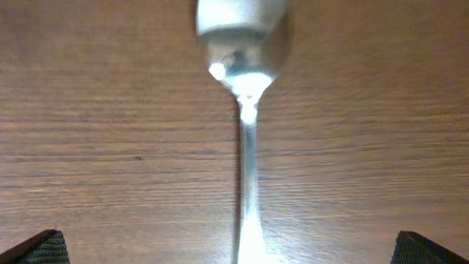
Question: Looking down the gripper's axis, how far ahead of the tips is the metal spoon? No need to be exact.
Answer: 9 centimetres

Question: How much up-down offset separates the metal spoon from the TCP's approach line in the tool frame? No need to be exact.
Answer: 5 centimetres up

